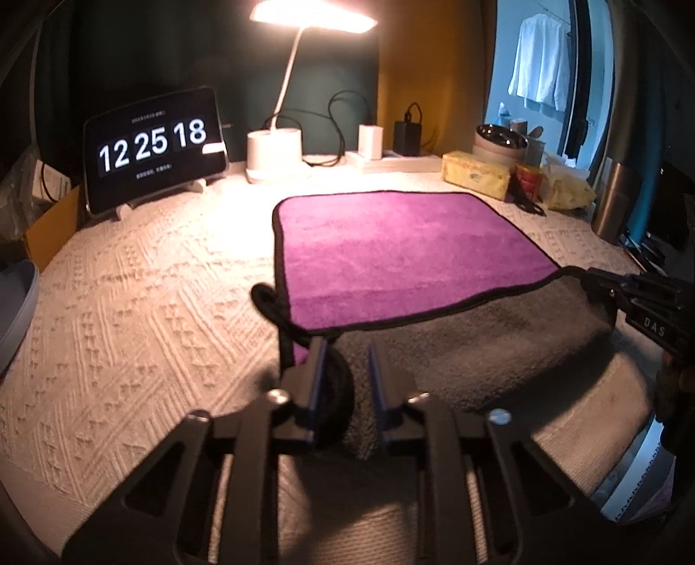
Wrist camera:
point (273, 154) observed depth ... 38.5 cm
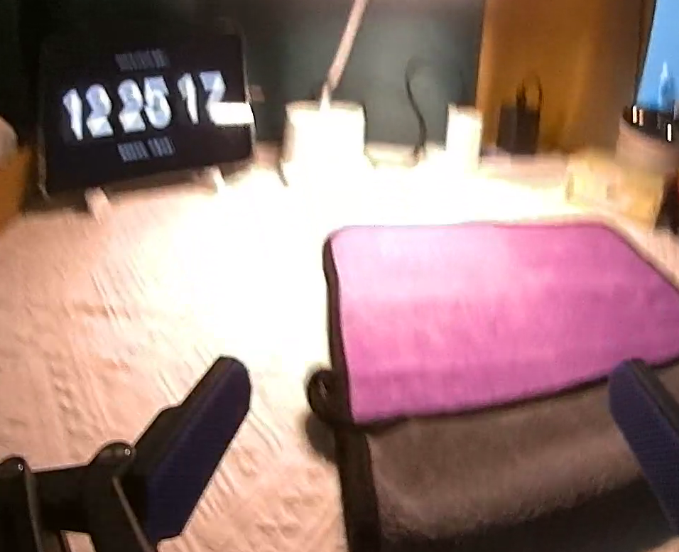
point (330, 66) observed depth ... 48.7 cm
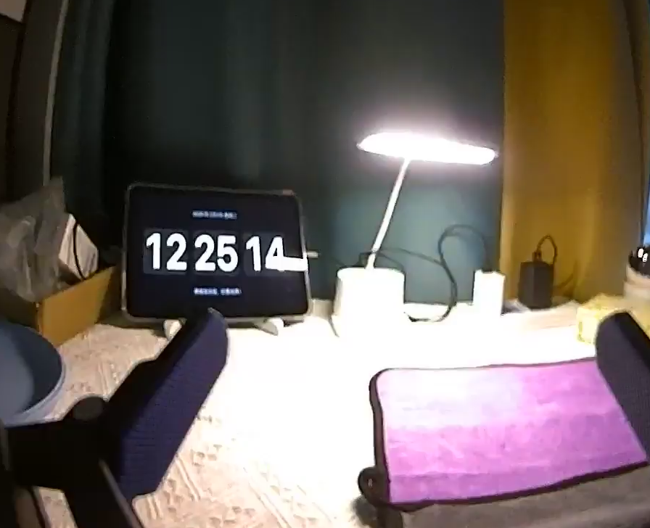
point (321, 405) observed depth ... 41.2 cm
